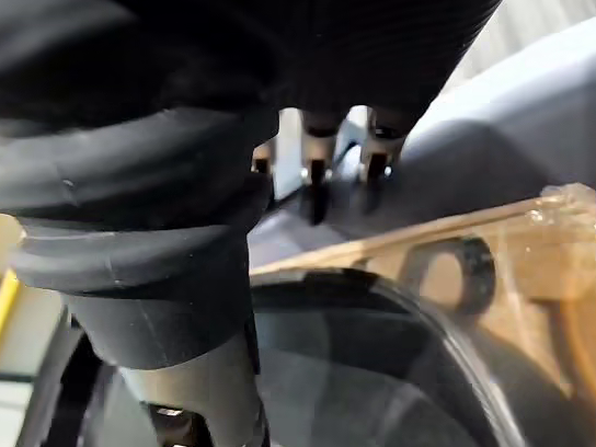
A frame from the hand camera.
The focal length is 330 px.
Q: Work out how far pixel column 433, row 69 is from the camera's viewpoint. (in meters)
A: 0.087 meters
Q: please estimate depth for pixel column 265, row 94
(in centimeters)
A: 6.1 centimeters
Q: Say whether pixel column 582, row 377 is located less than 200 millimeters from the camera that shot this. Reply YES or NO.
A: YES
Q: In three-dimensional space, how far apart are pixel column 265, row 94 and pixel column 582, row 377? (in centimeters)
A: 15.3 centimeters
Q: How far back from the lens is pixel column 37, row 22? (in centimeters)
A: 3.9 centimeters
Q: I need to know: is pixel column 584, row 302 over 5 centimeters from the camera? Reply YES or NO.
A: YES
